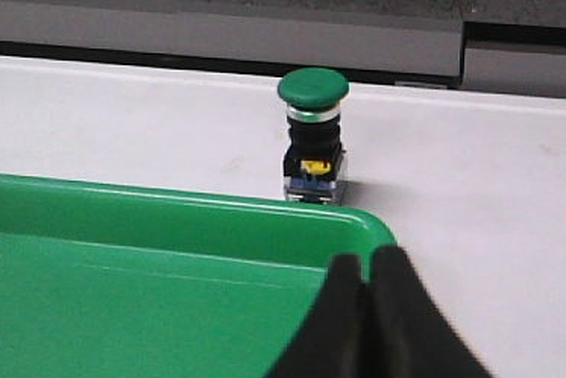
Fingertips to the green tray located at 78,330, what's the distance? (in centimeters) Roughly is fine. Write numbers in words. Twenty-seven centimetres.
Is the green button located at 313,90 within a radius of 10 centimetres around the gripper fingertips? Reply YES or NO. NO.
